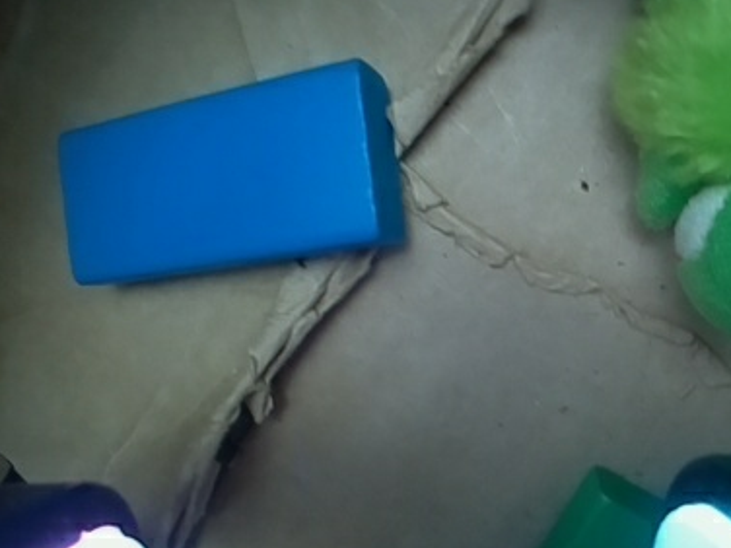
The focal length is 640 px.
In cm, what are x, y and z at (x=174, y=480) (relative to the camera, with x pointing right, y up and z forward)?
(-3.5, -3.8, 11.6)

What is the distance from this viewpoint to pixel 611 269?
121 millimetres

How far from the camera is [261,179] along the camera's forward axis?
11.4 cm

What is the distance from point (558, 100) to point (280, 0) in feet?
0.193

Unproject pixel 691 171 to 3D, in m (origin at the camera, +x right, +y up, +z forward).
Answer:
(0.047, 0.015, 0.091)

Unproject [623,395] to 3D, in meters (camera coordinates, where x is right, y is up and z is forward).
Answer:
(0.049, -0.023, 0.121)

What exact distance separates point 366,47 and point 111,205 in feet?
0.190

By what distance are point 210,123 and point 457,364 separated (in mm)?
66

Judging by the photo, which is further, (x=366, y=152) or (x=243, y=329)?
(x=243, y=329)

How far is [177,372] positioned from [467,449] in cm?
6.2

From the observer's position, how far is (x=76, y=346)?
143mm

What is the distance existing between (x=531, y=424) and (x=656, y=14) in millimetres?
76

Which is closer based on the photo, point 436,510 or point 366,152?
point 366,152

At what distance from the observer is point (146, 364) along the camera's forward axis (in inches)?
5.43

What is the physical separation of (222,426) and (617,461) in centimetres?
7.6

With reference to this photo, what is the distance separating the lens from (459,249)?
5.00 inches

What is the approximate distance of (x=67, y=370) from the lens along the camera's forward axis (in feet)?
0.471

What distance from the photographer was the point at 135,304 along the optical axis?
5.50 inches

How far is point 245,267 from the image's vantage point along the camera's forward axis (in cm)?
13.3

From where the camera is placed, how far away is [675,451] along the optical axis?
119 mm
